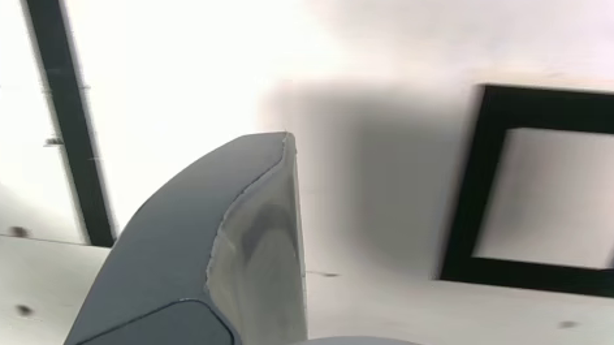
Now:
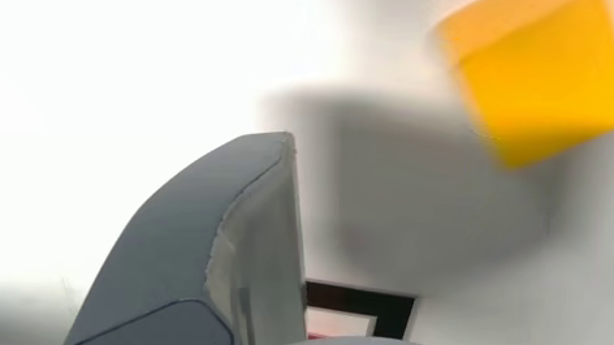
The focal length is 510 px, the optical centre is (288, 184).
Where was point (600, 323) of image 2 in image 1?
out of view
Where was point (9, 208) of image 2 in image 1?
[234, 32]
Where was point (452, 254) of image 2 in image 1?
out of view
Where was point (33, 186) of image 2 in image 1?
out of view
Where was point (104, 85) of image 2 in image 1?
out of view
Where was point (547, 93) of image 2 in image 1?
out of view
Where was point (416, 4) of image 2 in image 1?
out of view
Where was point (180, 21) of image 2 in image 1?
out of view
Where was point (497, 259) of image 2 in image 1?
out of view
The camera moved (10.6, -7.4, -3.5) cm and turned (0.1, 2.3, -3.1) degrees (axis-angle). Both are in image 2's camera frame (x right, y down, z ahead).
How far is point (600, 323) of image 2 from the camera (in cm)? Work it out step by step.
Same point in image 1: out of view, so can't triangulate
Estimated depth ~ 22.8 cm
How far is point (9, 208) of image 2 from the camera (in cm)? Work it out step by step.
Same point in image 1: (234, 32)
Lens distortion: small
Without the rotation = (234, 32) rotated by (-0.1, -2.3, 3.1) degrees = (222, 29)
Disparity in x = 222 - 9 = 213 px
Pixels from centre = 222 - 288 = -66 px
Depth = (focal length * move right - pixels from centre * move ahead) / disparity = (510 * 10.6 - (-66) * (-3.5)) / 213 = (5406 - 231) / 213 = 5175 / 213 = 24.3 cm
